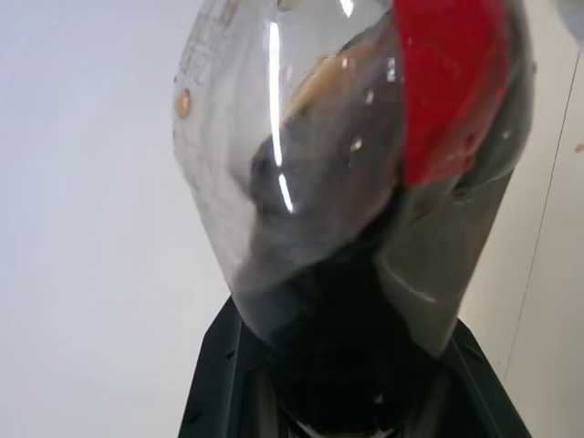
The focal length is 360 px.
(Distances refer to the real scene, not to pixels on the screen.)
how far between the point at (260, 346) and the point at (560, 136) 278 mm
Estimate the true distance between the point at (243, 357) and the point at (214, 343). 6 mm
Tell me the distance from the viewpoint to the point at (214, 343). 68 mm
In this picture, how far from the camera is the point at (243, 357)? 65 mm
Camera-to-point at (298, 414) range? 65 mm
Along the viewing direction, how far away is the point at (560, 136)? 251 mm
whether the point at (260, 346) is farther from the viewer than the point at (561, 175) no
